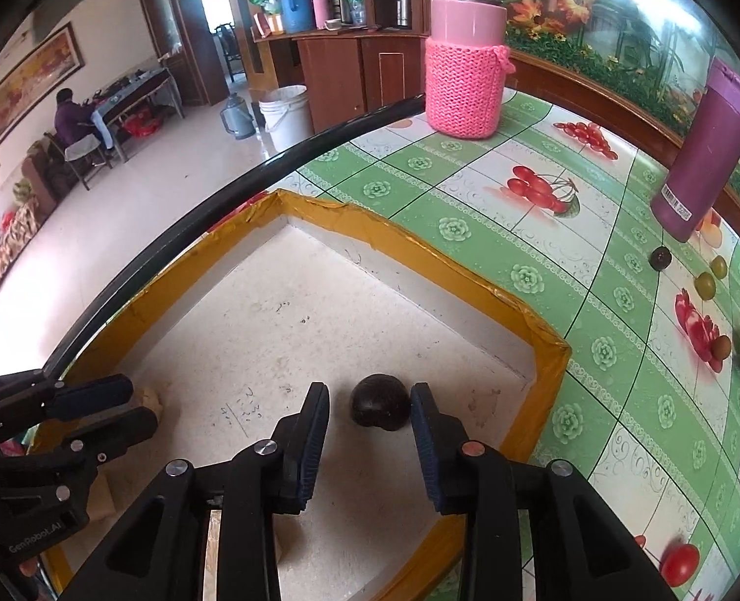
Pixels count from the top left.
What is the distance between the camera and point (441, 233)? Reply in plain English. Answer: Point (441, 233) sits about 188 mm away.
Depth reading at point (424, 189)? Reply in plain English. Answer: Around 214 mm.
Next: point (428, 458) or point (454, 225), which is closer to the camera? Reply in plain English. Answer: Looks like point (428, 458).
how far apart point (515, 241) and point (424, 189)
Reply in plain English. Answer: Just about 78 mm.
